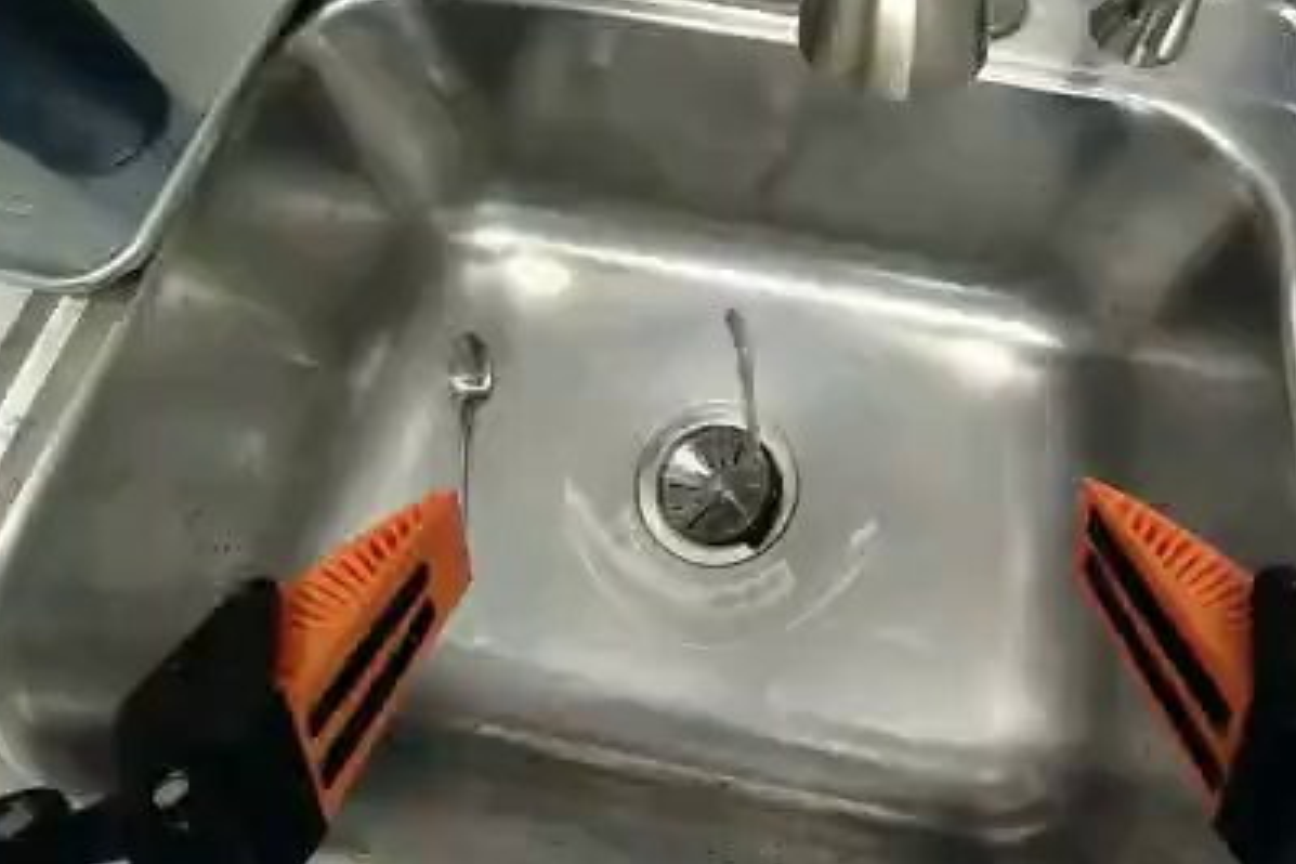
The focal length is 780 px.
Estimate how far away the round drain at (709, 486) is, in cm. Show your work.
Real size ~ 11.1 cm
Endpoints: (644, 451), (782, 525)
Size in the image = sqrt((782 - 644)**2 + (525 - 451)**2) = 157 px
Depth = focal length * real size / size in the image = 780 * 11.1 / 157 = 55.1 cm
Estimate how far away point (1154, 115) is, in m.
0.42
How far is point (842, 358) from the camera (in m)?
0.58
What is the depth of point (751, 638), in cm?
51.1
